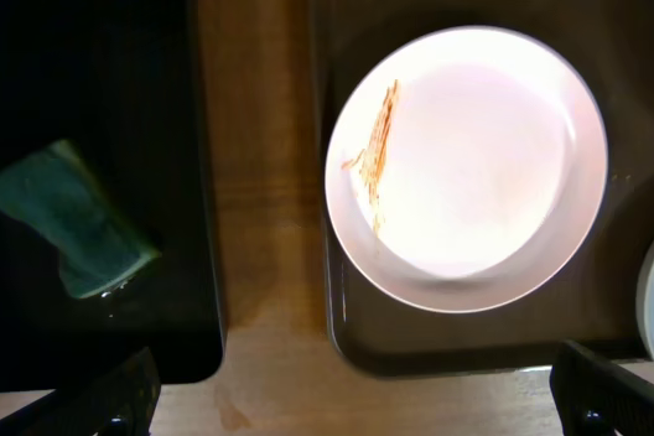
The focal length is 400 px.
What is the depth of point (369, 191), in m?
0.285
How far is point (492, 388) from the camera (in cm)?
32.7
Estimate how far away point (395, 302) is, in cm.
30.5
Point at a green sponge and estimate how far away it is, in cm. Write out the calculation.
Location: (69, 219)
Opposite edges: (17, 161), (119, 287)
Size in pixels = sqrt((119 - 17)^2 + (287 - 161)^2) = 162 px
Actual size: about 9.6 cm
Depth = focal length * actual size / size in pixels = 400 * 9.6 / 162 = 23.7 cm
